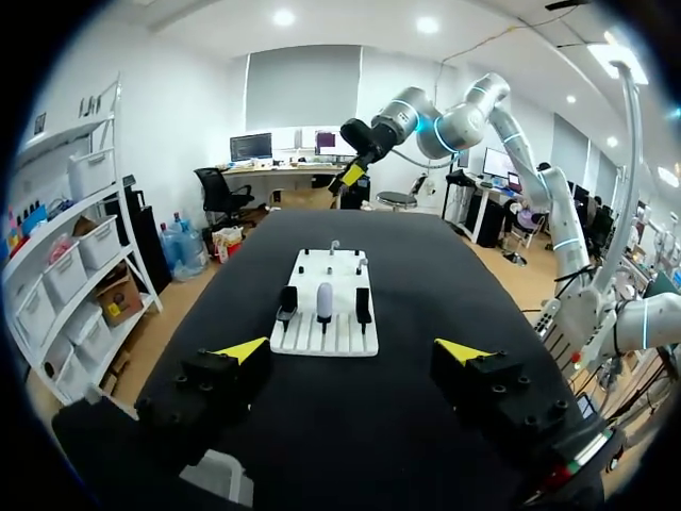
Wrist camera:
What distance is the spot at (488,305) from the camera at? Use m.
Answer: Looks like 0.393 m.
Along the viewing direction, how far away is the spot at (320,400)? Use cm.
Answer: Estimated at 23.3 cm.
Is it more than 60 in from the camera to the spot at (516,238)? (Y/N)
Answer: Y
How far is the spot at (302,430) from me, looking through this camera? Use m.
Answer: Close to 0.196 m.
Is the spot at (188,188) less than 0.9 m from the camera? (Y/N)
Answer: N
